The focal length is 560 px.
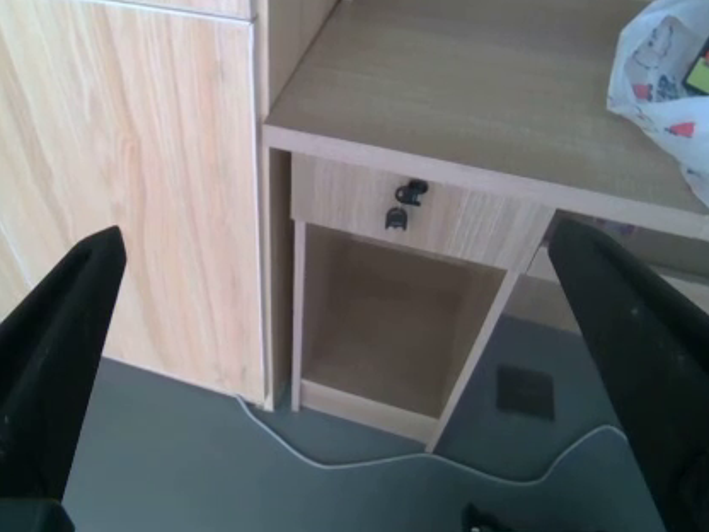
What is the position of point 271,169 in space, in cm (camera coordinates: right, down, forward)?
(-9.3, -10.5, 61.3)

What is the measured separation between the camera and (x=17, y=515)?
64 millimetres

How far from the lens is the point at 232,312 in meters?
0.796

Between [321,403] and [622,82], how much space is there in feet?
2.200

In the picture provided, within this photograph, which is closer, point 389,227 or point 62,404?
point 62,404

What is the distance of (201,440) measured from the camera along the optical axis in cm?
97.6

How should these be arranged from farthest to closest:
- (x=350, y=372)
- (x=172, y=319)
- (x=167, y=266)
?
(x=350, y=372) → (x=172, y=319) → (x=167, y=266)

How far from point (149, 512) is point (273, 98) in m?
0.710

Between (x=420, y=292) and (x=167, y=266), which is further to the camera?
(x=420, y=292)

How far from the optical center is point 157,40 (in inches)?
20.25

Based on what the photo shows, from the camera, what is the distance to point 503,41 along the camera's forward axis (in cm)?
71.0

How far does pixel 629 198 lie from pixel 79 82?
556 mm

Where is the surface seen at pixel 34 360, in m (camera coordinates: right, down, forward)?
(-0.052, 0.015, 0.085)

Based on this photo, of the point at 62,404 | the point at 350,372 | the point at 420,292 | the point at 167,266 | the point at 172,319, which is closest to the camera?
the point at 62,404

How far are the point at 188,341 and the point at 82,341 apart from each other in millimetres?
814

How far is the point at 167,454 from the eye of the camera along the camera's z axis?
953 mm

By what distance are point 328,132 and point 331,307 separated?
20.70 inches

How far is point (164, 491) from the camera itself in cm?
91.4

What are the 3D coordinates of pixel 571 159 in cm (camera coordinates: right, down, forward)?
(20.7, -10.3, 57.7)

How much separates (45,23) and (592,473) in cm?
105.4

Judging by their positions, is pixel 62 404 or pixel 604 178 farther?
pixel 604 178

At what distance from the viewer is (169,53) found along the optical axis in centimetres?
52.3

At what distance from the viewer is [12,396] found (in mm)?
79
